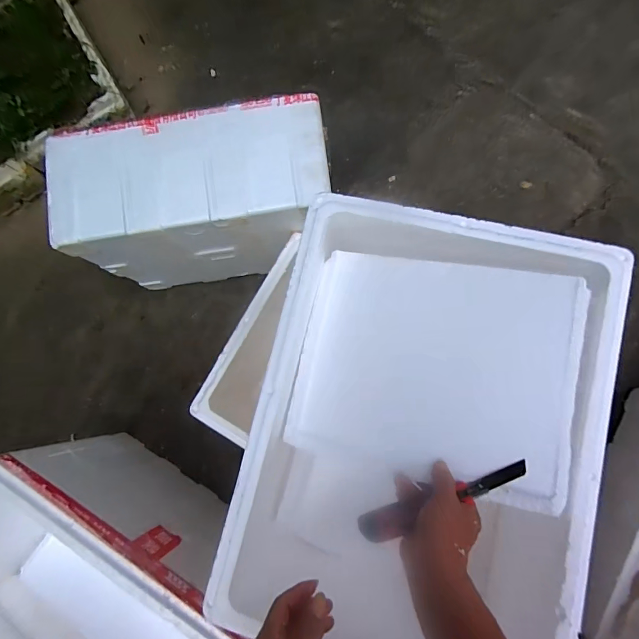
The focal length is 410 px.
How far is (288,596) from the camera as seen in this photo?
0.432 m

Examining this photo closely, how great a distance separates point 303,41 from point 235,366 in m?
1.231

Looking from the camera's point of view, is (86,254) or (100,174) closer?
(100,174)

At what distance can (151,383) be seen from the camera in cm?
111.2

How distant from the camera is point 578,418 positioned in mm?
510

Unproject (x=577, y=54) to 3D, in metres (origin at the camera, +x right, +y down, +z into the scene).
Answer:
(0.837, -0.859, 1.321)

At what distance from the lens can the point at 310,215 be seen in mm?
591

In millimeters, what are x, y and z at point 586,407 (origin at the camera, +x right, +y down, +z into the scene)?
(333, 110, 507)

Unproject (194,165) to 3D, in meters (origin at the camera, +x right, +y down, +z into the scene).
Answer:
(-0.244, -0.298, 0.791)

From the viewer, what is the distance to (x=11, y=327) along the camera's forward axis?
1287 mm

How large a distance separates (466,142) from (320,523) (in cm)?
111.7

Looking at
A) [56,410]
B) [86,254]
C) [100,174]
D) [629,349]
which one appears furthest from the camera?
[56,410]

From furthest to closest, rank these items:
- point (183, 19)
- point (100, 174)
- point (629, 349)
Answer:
1. point (183, 19)
2. point (629, 349)
3. point (100, 174)

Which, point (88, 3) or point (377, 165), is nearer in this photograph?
point (377, 165)

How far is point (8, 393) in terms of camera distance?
1.232m

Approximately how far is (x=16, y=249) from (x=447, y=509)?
143.0 centimetres

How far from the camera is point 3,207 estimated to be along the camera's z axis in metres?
1.206

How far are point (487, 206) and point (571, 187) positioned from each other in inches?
8.72

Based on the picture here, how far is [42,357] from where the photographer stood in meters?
1.234

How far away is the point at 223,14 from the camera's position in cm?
135.2

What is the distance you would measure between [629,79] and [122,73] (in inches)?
60.65

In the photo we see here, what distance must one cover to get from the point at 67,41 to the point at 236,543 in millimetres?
1467

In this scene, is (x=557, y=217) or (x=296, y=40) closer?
(x=557, y=217)
